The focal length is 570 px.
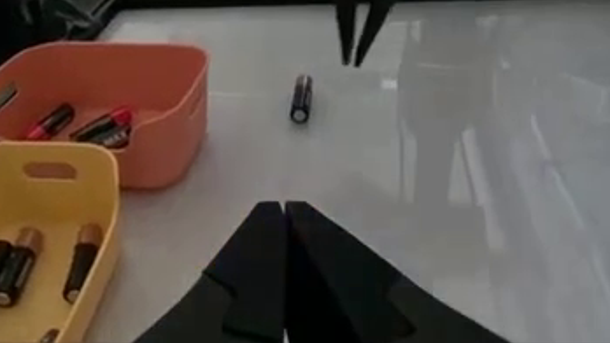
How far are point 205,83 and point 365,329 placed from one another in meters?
0.329

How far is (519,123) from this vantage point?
0.407m

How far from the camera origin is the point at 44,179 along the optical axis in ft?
1.002

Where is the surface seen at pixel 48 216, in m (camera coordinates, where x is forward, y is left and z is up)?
(0.315, 0.149, -0.026)

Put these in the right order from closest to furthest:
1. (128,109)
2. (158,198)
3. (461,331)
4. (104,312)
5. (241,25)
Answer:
(461,331), (104,312), (158,198), (128,109), (241,25)

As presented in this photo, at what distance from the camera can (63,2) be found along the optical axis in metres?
0.540

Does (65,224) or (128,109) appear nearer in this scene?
(65,224)

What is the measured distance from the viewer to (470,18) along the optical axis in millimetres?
540

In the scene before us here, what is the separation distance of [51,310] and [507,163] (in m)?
0.281

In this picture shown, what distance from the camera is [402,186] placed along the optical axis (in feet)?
1.176

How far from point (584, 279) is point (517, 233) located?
0.126ft

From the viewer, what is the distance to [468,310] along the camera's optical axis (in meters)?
0.285

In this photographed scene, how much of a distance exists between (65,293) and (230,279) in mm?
243

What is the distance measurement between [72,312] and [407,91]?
0.298 m

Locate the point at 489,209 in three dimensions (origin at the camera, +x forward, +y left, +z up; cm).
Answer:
(34.0, -10.3, -2.1)

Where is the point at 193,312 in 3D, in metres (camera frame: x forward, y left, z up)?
(0.065, 0.013, -0.016)

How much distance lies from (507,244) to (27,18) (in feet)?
7.722

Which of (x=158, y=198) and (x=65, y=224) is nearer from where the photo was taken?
(x=65, y=224)

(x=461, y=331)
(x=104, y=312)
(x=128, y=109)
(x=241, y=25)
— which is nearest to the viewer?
(x=461, y=331)

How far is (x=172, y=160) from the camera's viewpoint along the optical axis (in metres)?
0.351

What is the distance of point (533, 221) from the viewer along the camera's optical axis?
33.2cm

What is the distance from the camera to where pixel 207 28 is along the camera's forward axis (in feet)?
1.818

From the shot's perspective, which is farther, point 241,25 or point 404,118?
point 241,25
